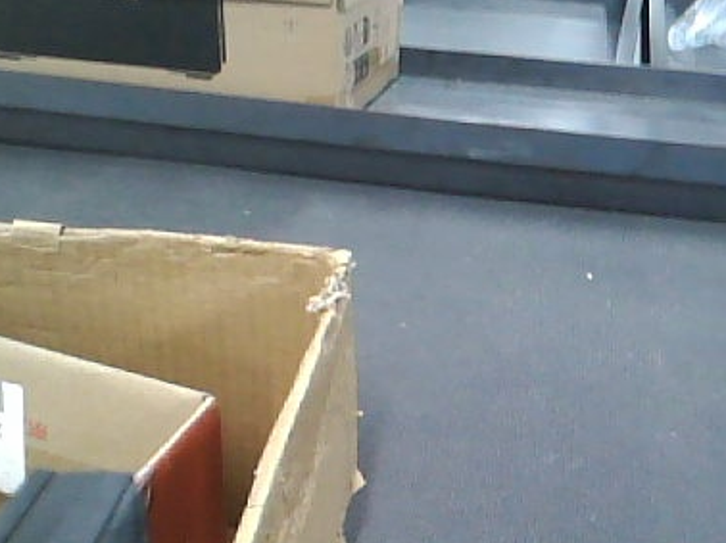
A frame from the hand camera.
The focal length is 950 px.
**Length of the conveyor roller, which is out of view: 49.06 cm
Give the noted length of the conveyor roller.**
49.06 cm

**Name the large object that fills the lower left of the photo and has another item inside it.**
An open cardboard box

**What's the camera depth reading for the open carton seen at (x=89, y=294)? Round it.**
46 cm.

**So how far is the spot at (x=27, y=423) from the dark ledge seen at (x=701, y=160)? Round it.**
59 cm.

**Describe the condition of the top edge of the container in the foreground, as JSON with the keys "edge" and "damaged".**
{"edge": "rough and torn", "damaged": true}

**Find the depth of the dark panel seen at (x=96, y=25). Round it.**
90 cm.

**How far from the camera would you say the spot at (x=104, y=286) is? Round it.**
46 cm.

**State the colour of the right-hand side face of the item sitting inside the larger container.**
That side face is reddish-brown.

